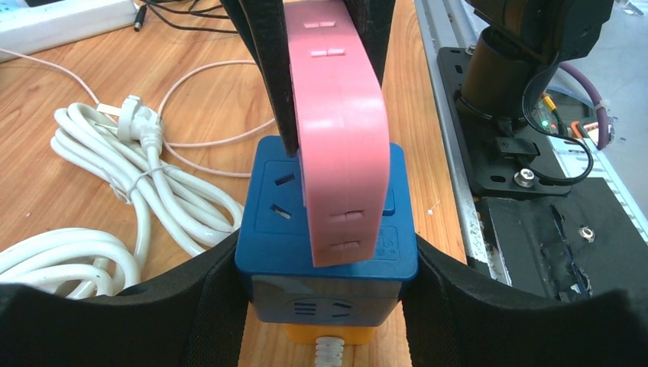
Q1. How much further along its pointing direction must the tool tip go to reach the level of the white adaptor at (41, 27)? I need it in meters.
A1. About 0.244 m.

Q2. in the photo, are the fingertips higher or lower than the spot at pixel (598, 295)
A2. The fingertips are higher in the photo.

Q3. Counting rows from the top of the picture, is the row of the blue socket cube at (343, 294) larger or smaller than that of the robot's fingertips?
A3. The row number is larger for the blue socket cube at (343, 294).

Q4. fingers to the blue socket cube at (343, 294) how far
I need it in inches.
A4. 1.8 in from the fingertips.

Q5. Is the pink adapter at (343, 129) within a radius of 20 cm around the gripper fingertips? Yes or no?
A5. yes

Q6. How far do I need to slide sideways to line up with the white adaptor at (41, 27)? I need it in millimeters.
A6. Roughly 292 mm left.

